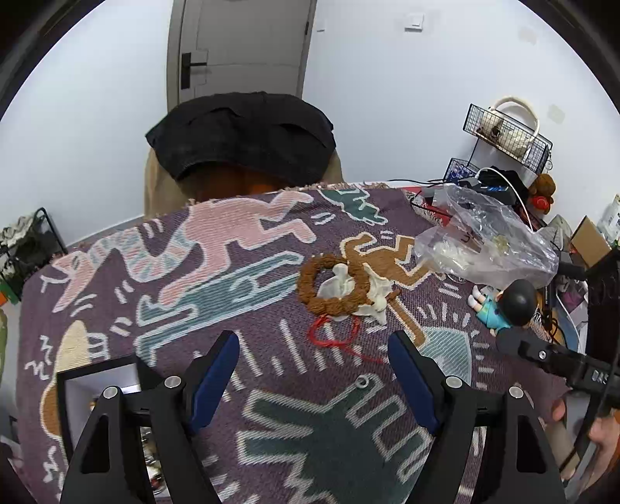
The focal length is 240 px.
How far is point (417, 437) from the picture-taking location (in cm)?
17.1

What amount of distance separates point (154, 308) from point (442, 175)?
95.1cm

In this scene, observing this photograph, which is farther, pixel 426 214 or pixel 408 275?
pixel 426 214

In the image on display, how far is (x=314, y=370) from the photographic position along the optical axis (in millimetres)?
215

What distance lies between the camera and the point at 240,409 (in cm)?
17.8

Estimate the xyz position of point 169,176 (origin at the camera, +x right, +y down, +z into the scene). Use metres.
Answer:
(-0.300, -0.197, 0.411)

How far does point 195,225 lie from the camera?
0.311 meters

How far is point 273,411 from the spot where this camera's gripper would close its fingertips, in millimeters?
109

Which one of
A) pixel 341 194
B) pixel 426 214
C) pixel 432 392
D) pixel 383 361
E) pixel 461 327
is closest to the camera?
pixel 432 392

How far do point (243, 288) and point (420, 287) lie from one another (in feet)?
0.768

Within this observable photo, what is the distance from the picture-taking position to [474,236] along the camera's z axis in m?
0.332

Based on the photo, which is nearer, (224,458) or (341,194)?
(224,458)

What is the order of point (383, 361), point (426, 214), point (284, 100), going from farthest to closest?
point (284, 100), point (426, 214), point (383, 361)

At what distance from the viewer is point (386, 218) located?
16.39 inches

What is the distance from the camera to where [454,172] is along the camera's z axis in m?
0.589

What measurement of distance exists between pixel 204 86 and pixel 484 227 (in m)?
1.507

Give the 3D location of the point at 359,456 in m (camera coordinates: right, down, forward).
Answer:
(0.041, 0.163, 0.159)

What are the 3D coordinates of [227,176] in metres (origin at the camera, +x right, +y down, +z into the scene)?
(-0.218, -0.240, 0.555)

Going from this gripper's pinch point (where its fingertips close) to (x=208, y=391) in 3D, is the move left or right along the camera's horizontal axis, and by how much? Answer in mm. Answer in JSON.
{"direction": "left", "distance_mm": 38}

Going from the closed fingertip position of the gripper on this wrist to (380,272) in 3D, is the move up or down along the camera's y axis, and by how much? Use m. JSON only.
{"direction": "up", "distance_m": 0.031}

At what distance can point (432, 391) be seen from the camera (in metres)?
0.069

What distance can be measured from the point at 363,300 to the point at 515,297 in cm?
20.5

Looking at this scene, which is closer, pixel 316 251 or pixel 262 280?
pixel 262 280

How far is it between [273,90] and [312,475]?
173.9 centimetres

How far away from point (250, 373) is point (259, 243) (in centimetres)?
18.3

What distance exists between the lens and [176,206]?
1.456 ft

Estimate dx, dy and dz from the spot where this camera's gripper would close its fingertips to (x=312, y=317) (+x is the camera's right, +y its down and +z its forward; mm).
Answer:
(1, 17, 126)
